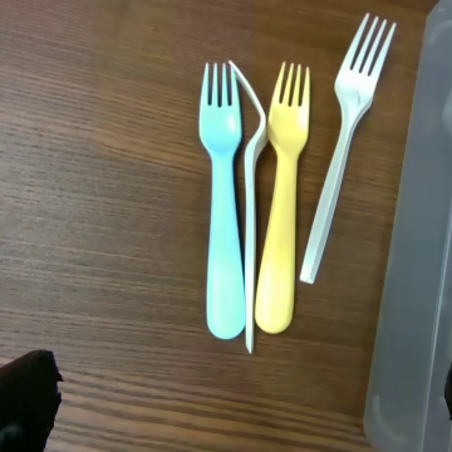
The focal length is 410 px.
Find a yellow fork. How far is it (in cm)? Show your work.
Location: (288, 117)
Edge pixels: (273, 333), (292, 64)
Size in pixels = sqrt((292 - 273)^2 + (333 - 64)^2) = 270 px
Actual size: about 16.3 cm
Distance from the camera = focal length * actual size / size in pixels = 410 * 16.3 / 270 = 24.8 cm
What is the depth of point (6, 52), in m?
0.232
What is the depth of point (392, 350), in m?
0.247
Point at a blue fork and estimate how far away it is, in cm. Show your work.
Location: (221, 117)
Edge pixels: (220, 83), (224, 338)
Size in pixels = sqrt((224 - 220)^2 + (338 - 83)^2) = 255 px
Actual size: about 15.2 cm
Distance from the camera = focal length * actual size / size in pixels = 410 * 15.2 / 255 = 24.4 cm
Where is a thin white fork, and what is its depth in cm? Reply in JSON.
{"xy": [358, 75], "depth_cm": 26.1}
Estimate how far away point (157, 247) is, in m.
0.232
